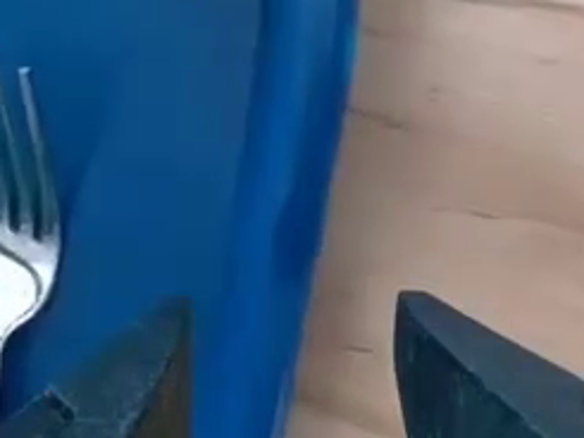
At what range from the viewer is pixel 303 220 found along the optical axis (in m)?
0.124

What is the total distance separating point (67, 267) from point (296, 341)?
64 millimetres

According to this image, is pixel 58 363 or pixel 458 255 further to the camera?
pixel 58 363

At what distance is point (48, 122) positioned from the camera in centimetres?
15.9

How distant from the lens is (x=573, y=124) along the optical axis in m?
0.124

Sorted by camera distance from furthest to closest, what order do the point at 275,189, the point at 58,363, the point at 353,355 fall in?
the point at 58,363 → the point at 353,355 → the point at 275,189

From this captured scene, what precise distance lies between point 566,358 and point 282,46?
0.235 feet

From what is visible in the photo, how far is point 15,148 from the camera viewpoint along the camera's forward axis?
163 mm

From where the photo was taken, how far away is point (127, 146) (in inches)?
6.05

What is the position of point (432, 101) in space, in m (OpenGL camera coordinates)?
(0.023, 0.020, -0.131)

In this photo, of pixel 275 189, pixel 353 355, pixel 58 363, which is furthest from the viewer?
pixel 58 363

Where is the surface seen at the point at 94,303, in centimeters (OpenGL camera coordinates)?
(-4.4, -1.9, -17.0)

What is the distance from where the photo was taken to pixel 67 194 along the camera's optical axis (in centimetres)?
16.4

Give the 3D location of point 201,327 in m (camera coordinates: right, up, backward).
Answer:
(-0.018, -0.022, -0.155)

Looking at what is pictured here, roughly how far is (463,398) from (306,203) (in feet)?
0.153

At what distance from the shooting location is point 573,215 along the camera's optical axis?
0.422 feet

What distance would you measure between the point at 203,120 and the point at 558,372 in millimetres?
83

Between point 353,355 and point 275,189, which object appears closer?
point 275,189

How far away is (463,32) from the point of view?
0.413ft

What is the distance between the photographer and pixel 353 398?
0.154 m

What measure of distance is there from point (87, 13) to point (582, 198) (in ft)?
0.316

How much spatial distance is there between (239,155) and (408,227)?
33 mm

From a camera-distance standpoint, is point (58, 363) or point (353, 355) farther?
point (58, 363)
